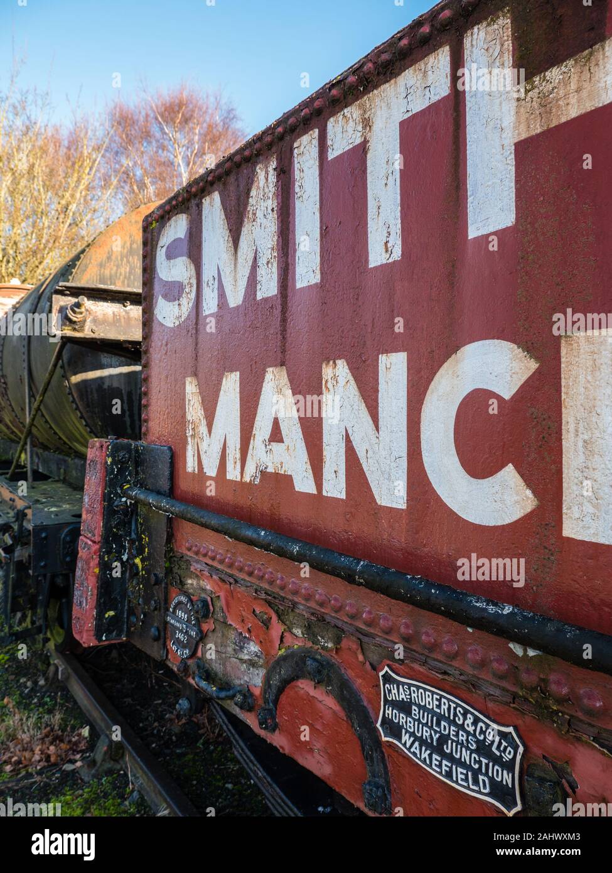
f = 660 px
depth at the curved metal bracket at (346, 701) - 1.37 m
depth at the steel rail at (130, 742) - 2.39 m
nearer of the point at (423, 200) and the point at (155, 583) - the point at (423, 200)
the point at (359, 485) range from camera - 1.35 m
depth at the point at (471, 162) - 1.16 m
